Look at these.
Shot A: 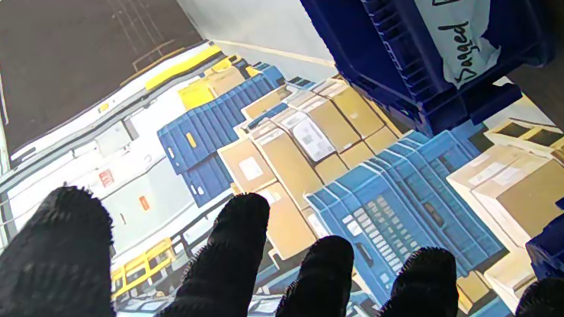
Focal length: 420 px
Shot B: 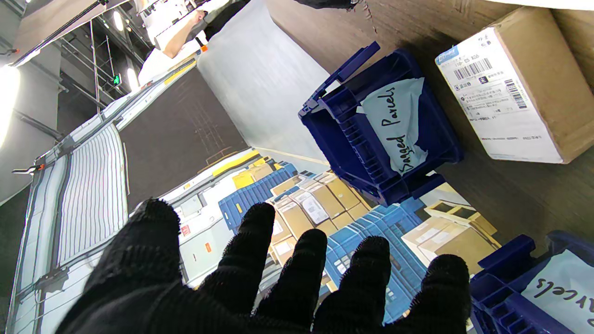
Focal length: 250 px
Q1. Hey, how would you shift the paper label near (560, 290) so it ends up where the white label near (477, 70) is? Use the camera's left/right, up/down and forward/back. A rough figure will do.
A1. left by 106 millimeters, up by 213 millimeters, back by 25 millimeters

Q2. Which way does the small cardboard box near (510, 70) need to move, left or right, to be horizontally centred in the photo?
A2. left

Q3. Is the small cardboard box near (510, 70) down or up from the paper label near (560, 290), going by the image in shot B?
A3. up

